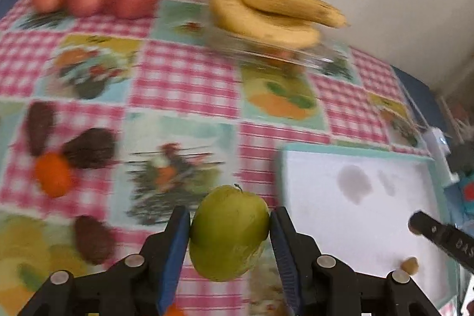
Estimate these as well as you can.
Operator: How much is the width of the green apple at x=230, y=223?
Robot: roughly 35 mm
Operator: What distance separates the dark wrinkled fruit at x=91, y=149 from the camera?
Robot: roughly 199 mm
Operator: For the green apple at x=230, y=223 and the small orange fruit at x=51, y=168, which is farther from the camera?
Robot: the small orange fruit
